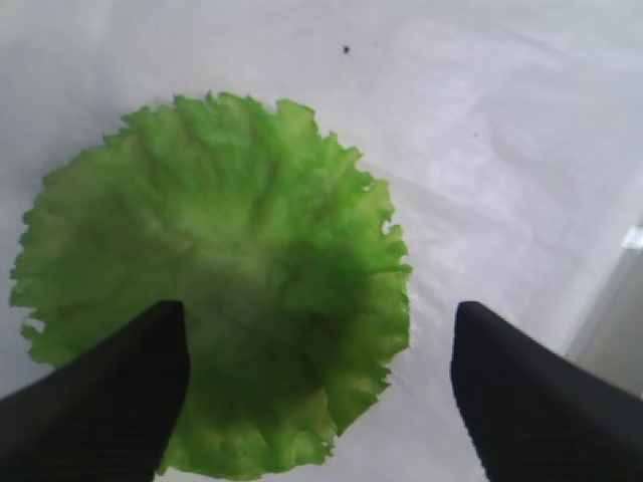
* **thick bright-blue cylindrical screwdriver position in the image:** not visible
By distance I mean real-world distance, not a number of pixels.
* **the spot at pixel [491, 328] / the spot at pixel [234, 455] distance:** 9.1 cm
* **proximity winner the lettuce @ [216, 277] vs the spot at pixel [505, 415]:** the spot at pixel [505, 415]
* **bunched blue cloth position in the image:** no bunched blue cloth in view
